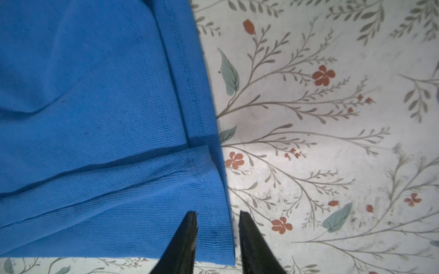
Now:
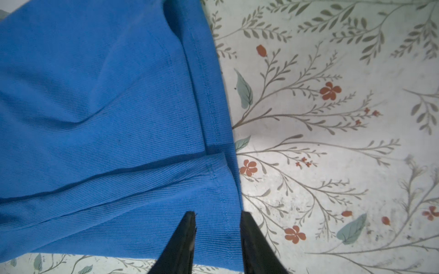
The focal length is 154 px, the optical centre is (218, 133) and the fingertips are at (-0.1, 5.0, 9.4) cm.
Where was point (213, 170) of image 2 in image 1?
[196, 166]
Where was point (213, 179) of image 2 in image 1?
[195, 174]
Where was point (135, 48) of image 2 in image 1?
[94, 19]
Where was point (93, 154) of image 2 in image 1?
[57, 150]
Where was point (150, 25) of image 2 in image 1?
out of view
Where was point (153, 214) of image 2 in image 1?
[132, 212]
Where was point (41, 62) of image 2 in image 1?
out of view
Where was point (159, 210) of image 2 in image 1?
[138, 208]
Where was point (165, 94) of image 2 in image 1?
[137, 78]
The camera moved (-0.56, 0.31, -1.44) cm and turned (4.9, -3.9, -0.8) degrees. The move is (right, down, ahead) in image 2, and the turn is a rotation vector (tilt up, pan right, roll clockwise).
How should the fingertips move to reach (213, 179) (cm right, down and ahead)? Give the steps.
Match in image 1: (195, 174)
Lens distortion: small
With the camera's turn undone = (195, 174) rotated by (-4.9, 3.9, 0.8) degrees = (204, 188)
Parallax in x = 204 - 213 = -9 px, too small to triangulate
Depth by eye ≈ 14.0 cm
Right of the camera ≈ -0.4 cm
Down from the camera ≈ 3.9 cm
From the fingertips = (right, down, depth) - fingertips = (-0.4, 3.9, 14.0) - (-0.1, 5.0, 9.4) = (-0.3, -1.1, 4.6) cm
Would closing now pinch that exact spot? no
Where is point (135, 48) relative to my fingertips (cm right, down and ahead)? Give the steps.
Match in image 1: (94, 19)
Lens distortion: small
With the camera's turn undone = (94, 19) rotated by (-4.9, 3.9, 0.8) degrees = (118, 42)
Parallax in x = 118 - 135 = -17 px
Pixels from centre = 118 - 218 = -100 px
Depth = (focal length · move right - pixels from centre · move ahead) / parallax = (154 · (-0.56) - (-100) · (-1.44)) / (-17) = (-86.24 - 144) / (-17) = -230.24 / (-17) = 13.5 cm
Right of the camera ≈ -7.3 cm
Down from the camera ≈ -7.0 cm
From the fingertips = (right, down, depth) - fingertips = (-7.3, -7.0, 13.5) - (-0.1, 5.0, 9.4) = (-7.2, -12.0, 4.1) cm
Would closing now pinch that exact spot? no
